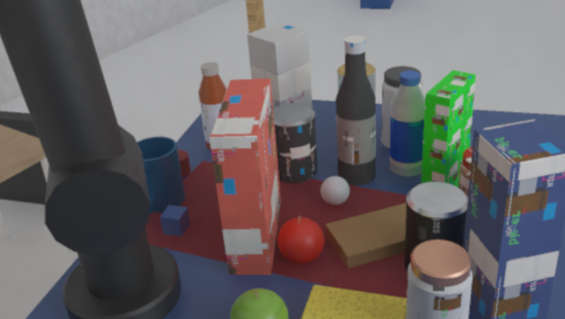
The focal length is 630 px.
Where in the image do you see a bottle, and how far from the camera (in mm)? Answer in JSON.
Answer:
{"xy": [407, 126], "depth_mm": 965}

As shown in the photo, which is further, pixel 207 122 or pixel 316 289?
pixel 207 122

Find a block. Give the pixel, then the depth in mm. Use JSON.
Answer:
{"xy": [175, 220], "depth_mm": 903}

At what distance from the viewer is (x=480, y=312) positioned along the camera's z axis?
736 millimetres

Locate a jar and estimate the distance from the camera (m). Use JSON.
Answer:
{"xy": [437, 308], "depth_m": 0.619}

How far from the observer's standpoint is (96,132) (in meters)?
0.656

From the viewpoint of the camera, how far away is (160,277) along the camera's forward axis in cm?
78.9

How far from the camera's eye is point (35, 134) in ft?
6.998

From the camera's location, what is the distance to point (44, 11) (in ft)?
1.905

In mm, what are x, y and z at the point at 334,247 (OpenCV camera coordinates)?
(71, 119, 864)

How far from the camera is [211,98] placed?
106.8cm

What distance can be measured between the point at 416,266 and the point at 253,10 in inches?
74.64

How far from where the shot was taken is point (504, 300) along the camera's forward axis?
0.699 meters

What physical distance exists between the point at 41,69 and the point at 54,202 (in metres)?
0.140

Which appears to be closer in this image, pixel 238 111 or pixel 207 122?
pixel 238 111

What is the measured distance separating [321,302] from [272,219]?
15.7cm

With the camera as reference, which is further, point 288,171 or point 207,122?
point 207,122

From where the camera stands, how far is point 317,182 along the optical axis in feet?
3.321

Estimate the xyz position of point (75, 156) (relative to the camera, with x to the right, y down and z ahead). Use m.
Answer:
(-0.215, -0.003, 0.657)

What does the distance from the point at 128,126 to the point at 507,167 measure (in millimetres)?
2374
